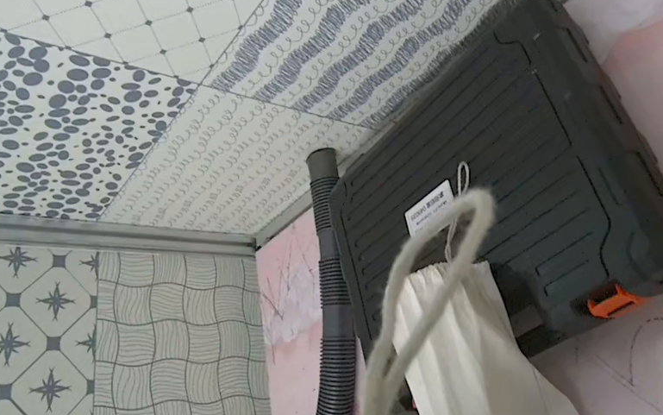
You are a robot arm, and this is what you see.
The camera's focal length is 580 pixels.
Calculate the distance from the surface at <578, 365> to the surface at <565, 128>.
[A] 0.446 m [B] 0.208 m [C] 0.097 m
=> [B]
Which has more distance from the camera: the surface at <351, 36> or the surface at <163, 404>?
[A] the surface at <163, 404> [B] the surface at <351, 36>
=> [A]
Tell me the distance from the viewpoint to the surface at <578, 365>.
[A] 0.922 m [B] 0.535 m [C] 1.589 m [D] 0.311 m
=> [B]
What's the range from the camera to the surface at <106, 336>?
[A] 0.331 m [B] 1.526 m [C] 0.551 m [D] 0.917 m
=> [D]
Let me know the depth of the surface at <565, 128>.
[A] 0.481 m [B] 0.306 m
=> [A]
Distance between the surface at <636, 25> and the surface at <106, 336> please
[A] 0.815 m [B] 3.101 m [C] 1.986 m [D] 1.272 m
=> [A]
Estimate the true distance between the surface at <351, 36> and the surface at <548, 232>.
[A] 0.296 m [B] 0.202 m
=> [A]
